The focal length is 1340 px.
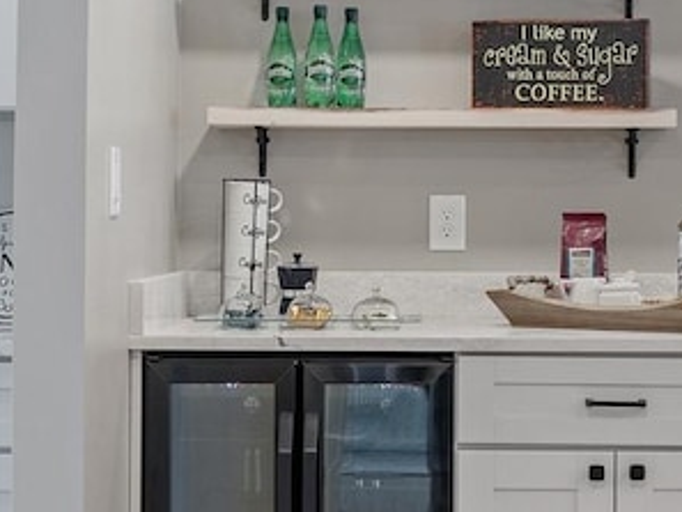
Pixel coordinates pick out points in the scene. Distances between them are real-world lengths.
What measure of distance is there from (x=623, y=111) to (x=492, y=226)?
0.39 meters

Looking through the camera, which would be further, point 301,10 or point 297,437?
point 301,10

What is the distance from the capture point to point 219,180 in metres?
3.06

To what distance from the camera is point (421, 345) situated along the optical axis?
8.11 ft

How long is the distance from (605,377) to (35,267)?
103 centimetres

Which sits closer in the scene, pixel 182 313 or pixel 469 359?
pixel 469 359

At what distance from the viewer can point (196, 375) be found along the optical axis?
8.30ft

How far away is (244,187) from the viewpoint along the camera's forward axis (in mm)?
2872

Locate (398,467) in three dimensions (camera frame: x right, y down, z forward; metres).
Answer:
(0.11, 0.40, 2.50)

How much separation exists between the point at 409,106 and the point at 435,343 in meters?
0.75

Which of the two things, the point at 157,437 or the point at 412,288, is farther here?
the point at 412,288

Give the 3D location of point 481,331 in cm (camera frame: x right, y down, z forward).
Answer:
(27, 15, 261)

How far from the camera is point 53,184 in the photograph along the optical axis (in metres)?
2.26

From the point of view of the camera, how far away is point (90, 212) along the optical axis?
230 cm

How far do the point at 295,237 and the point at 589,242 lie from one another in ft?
2.17

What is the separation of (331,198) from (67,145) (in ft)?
2.93

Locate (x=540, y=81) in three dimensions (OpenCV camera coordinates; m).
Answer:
(0.43, -0.38, 2.91)

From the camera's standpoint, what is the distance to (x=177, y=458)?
2552mm

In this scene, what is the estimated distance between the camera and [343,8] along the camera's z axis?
10.0 feet

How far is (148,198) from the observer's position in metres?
2.75

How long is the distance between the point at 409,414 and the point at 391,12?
3.28ft
